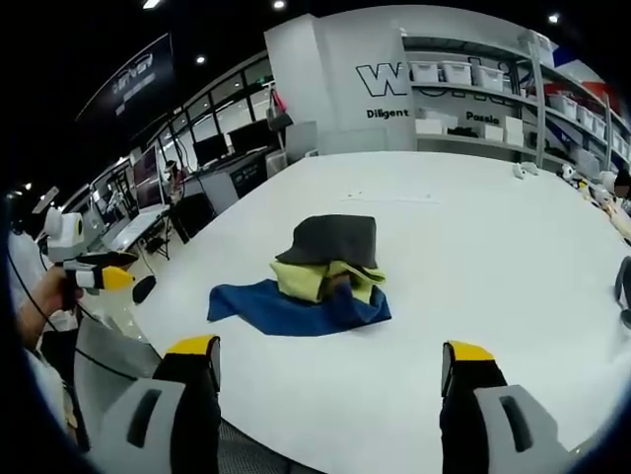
Measured from the camera, the closer of pixel x=206, y=282 and pixel x=390, y=103 is pixel x=206, y=282.
The photo places pixel x=255, y=294 at a depth of 33 cm.
The actual distance between pixel x=255, y=294 and pixel x=188, y=185 is close to 269 cm.
Pixel x=420, y=182 is at a depth of 60 cm.
From the lens, pixel x=219, y=312 is about 32 cm away.
A string stretched from pixel x=281, y=94 to pixel x=420, y=182 would measure 250 cm.
Along the camera's viewing axis, pixel x=188, y=185 is 221 cm out.
From the viewpoint of this photo, pixel x=281, y=94 is 212 cm away.
